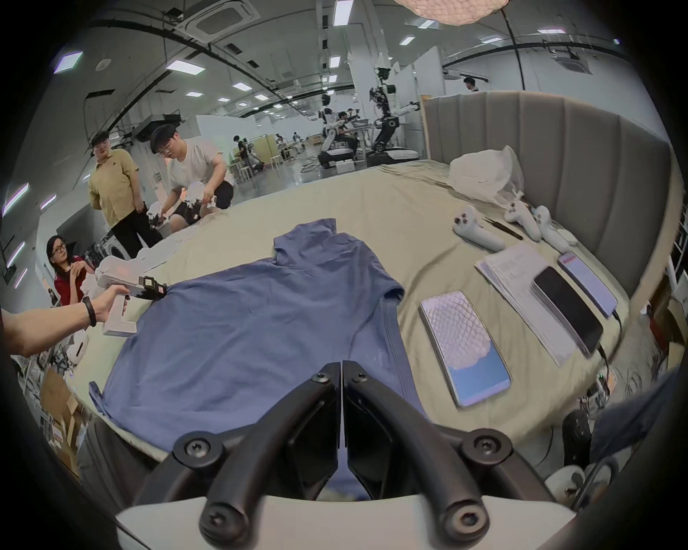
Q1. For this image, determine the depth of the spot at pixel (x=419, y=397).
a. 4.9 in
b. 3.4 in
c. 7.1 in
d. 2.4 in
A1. c.

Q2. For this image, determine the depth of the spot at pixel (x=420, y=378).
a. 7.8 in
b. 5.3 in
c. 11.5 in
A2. a.

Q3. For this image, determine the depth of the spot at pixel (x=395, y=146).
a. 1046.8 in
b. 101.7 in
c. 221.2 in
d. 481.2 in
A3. b.

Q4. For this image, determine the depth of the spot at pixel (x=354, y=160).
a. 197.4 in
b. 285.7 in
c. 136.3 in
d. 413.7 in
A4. c.

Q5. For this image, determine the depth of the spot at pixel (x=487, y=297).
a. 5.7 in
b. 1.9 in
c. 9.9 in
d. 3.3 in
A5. c.

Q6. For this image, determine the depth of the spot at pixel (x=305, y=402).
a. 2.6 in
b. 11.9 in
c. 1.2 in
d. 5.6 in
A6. a.

